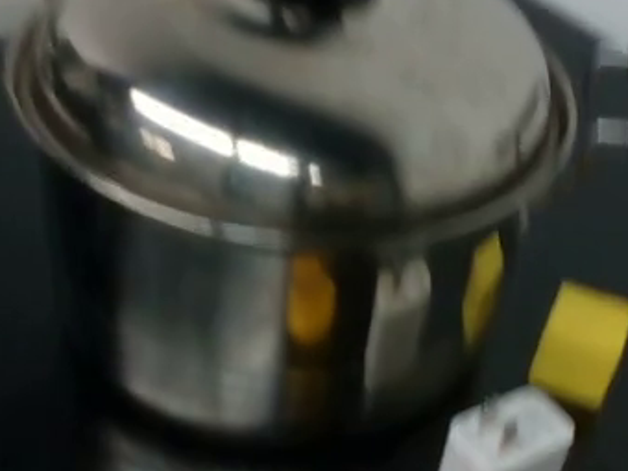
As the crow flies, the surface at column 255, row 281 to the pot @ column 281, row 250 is 2.3 cm.
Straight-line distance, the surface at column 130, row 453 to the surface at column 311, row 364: 9.0 cm.
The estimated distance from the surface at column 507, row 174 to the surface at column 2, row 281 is 26.0 cm.
